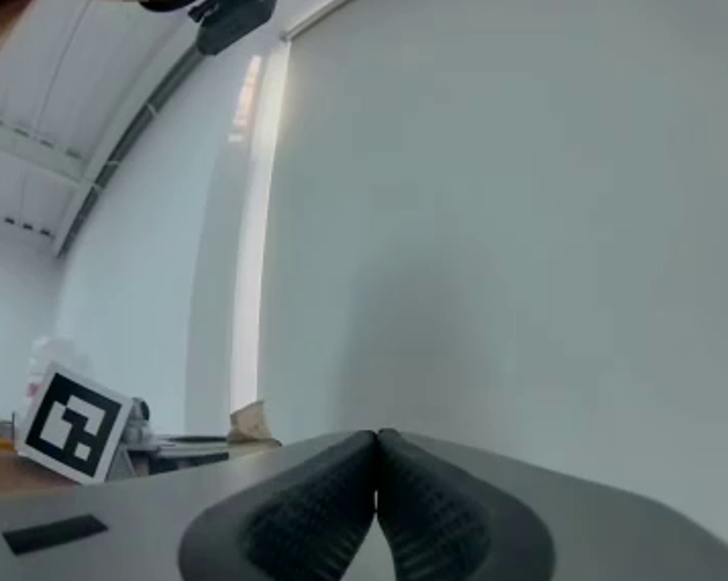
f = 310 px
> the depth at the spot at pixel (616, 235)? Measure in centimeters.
about 39.4 cm
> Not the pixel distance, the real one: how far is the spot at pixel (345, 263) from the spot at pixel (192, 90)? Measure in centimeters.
about 134.3 cm
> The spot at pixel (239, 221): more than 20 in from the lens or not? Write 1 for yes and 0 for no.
1
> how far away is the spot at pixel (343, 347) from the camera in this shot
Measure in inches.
about 24.3 in
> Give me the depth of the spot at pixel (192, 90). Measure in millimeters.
about 1234 mm
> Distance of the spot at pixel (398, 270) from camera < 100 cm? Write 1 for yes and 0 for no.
1
